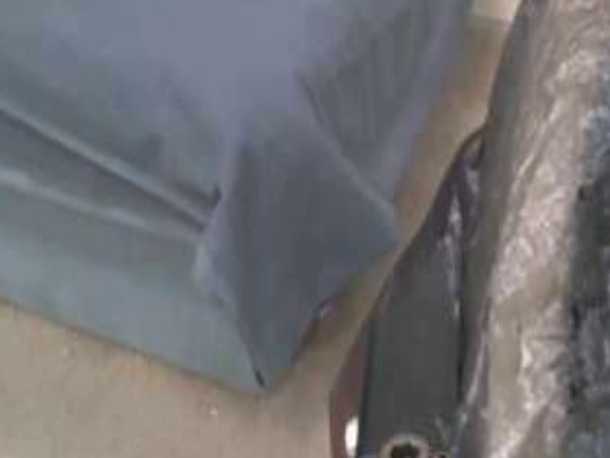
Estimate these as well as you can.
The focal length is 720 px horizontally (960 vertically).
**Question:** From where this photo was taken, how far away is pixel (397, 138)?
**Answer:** ~81.1 cm.

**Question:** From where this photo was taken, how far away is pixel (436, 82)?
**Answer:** ~91.3 cm.

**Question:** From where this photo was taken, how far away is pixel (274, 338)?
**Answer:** ~64.7 cm.

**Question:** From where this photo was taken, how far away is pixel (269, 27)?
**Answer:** ~64.1 cm.

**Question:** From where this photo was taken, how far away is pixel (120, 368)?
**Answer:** ~83.3 cm.

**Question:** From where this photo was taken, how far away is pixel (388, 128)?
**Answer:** ~78.5 cm.

